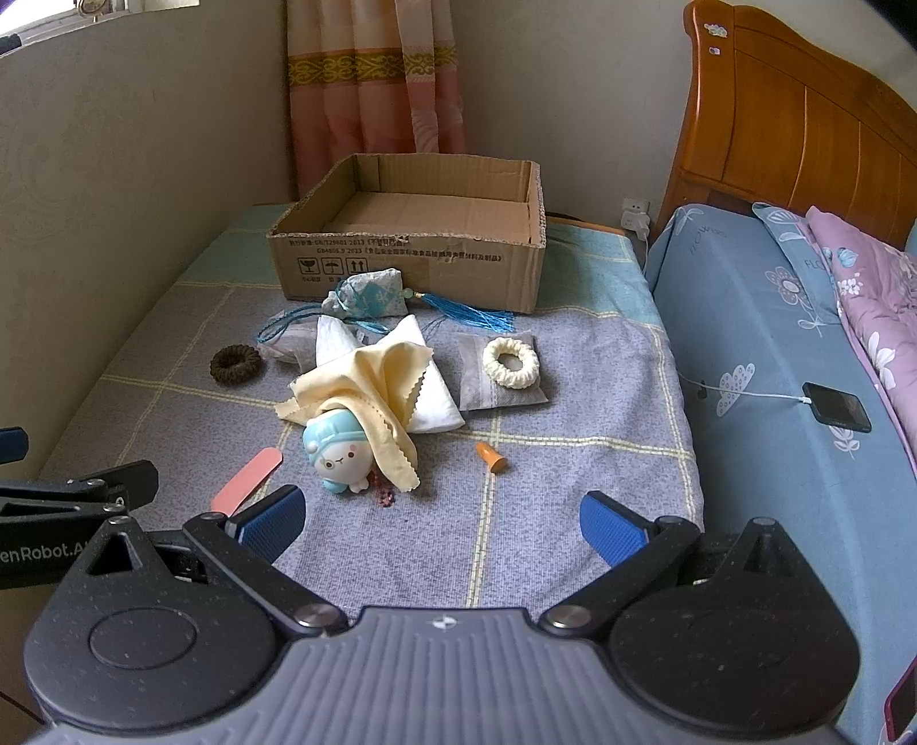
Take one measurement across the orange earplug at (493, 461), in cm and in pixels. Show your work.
True size ≈ 2.6 cm
Endpoints: (476, 444), (503, 471)
Size in the image = √((503 - 476)² + (471 - 444)²) = 38 px
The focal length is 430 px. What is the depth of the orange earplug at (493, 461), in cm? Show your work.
Depth = focal length × true size / size in the image = 430 × 2.6 / 38 = 29.4 cm
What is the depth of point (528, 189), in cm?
52.6
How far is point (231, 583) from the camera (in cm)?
6.5
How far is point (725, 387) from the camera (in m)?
0.684
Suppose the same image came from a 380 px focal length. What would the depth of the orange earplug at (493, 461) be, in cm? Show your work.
Depth = focal length × true size / size in the image = 380 × 2.6 / 38 = 26.0 cm
